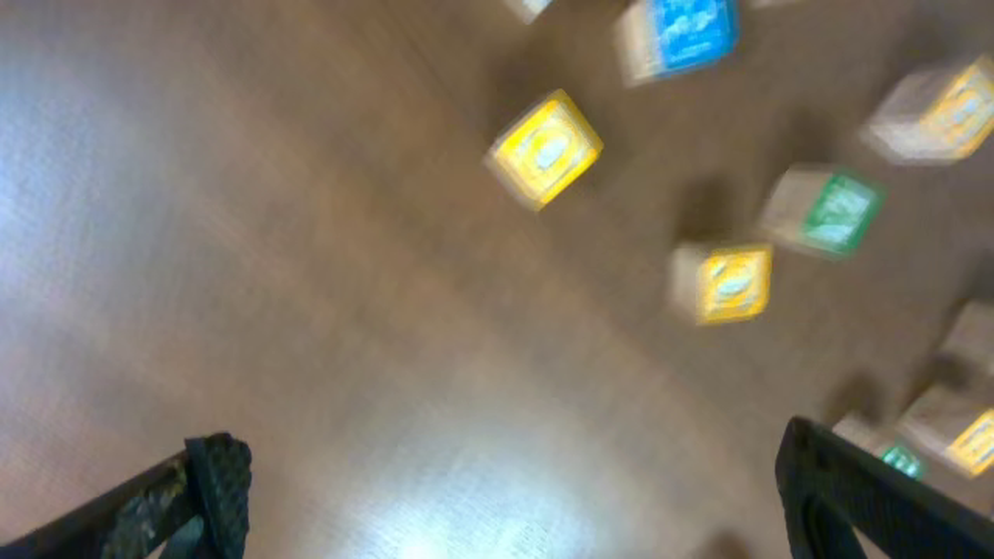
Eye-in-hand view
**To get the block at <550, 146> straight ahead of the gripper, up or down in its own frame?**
up

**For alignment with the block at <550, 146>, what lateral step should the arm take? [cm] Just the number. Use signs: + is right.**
2.1

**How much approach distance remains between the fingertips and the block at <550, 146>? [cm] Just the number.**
13.5

